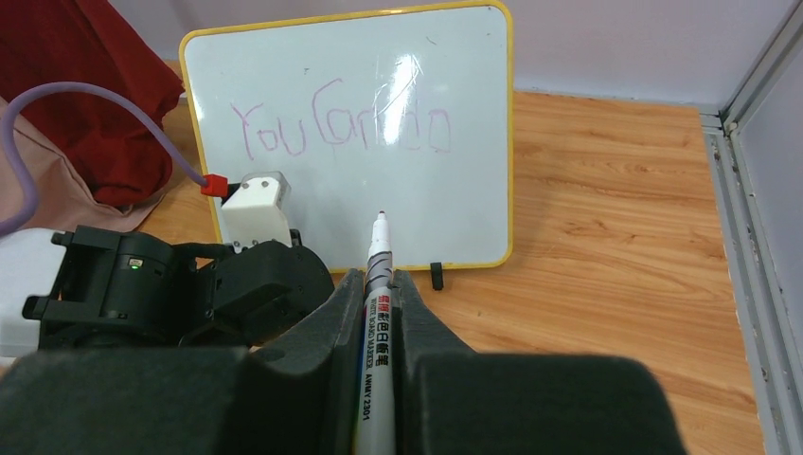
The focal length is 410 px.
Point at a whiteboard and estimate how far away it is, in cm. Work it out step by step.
Position in the image: (355, 101)
Edge pixels: (198, 145), (511, 133)
Size in pixels = √((511 − 198)² + (145 − 133)²) = 313 px
Real size ≈ 34.6 cm
Depth = focal length × real size / size in pixels = 410 × 34.6 / 313 = 45.3 cm
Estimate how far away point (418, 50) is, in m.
0.417
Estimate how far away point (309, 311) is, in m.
0.276
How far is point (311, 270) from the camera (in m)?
0.295
